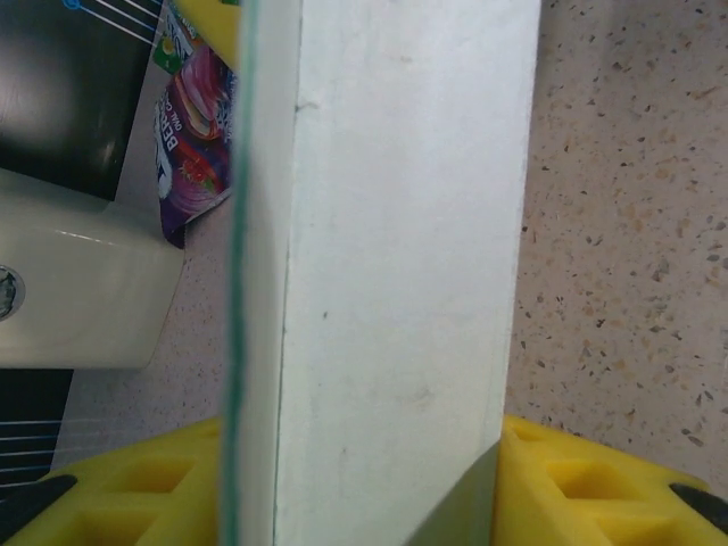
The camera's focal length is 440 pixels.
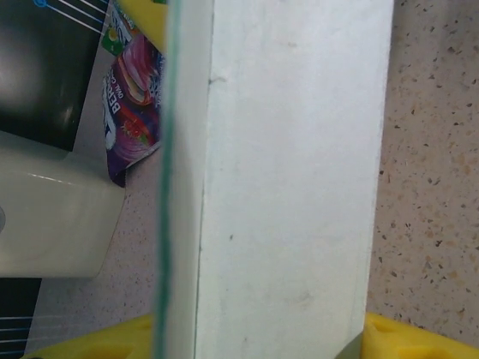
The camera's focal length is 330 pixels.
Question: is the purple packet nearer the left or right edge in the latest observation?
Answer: left

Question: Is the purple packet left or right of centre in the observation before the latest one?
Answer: left

